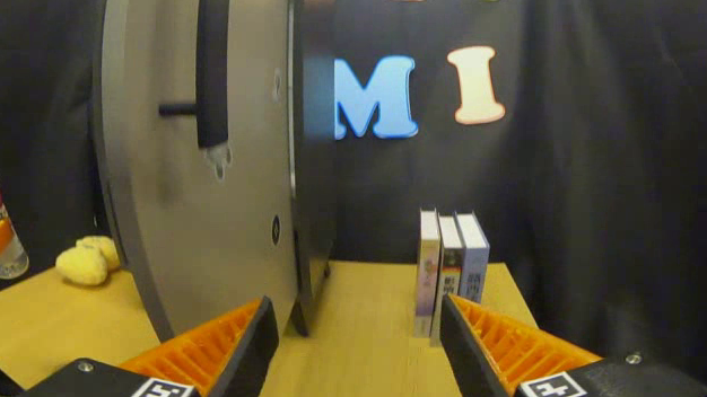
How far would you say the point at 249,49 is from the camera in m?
0.302

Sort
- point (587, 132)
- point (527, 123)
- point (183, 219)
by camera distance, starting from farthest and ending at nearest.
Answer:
point (527, 123) > point (587, 132) > point (183, 219)

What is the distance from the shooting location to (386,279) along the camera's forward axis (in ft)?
2.677

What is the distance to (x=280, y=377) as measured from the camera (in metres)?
0.496

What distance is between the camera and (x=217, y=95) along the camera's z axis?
0.570ft

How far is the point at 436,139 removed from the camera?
1.084 metres

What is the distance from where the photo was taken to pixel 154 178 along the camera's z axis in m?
0.173

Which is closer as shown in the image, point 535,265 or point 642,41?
point 642,41

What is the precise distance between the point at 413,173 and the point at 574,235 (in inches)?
20.69

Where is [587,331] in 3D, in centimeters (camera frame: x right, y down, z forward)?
(61.8, 44.1, 77.2)

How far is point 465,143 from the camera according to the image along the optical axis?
1.068m

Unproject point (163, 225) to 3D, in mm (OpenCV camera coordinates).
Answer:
(-107, 21, 185)

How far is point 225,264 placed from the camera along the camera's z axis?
27.9 centimetres

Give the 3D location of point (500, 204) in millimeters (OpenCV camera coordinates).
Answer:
(458, 35, 1068)

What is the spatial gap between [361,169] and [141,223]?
0.951m

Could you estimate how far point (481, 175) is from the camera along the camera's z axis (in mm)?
1064

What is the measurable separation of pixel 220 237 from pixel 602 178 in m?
0.926

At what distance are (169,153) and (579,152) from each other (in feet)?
3.337

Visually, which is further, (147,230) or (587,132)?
(587,132)

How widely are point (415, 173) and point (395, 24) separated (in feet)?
1.916

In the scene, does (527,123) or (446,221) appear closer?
(446,221)

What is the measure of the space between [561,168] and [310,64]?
81.6 cm

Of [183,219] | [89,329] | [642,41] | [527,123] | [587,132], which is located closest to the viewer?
[183,219]
